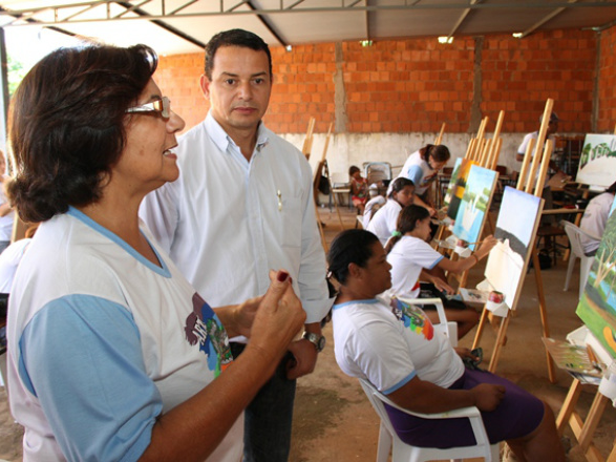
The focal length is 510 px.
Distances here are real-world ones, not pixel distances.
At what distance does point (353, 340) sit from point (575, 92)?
10.4 meters

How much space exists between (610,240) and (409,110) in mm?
8890

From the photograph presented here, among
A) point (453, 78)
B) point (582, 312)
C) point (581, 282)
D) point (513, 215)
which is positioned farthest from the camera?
point (453, 78)

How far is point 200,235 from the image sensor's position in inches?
59.7

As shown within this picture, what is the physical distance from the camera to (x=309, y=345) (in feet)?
5.12

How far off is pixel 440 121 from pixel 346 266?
9290mm

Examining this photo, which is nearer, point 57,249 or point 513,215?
point 57,249

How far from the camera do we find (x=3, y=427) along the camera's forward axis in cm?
273

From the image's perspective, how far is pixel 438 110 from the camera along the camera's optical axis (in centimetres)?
1059

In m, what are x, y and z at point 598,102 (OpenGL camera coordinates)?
(5.68, 2.51, -10.12)

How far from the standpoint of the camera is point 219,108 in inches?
64.3

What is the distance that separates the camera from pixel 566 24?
31.9 feet

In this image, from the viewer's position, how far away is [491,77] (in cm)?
1042

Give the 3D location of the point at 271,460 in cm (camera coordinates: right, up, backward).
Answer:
(-12, -73, -164)

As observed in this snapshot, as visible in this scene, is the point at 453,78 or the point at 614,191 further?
the point at 453,78

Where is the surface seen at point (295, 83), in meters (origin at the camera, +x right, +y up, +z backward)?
(-0.27, 3.13, -10.90)

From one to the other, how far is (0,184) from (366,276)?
13.0 ft

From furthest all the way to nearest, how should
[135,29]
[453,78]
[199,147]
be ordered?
1. [453,78]
2. [135,29]
3. [199,147]

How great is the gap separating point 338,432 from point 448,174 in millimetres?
8117

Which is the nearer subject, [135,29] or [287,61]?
[135,29]

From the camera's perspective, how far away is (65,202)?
818 mm

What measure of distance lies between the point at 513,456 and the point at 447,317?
1.25 meters

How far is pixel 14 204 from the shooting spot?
2.92 ft
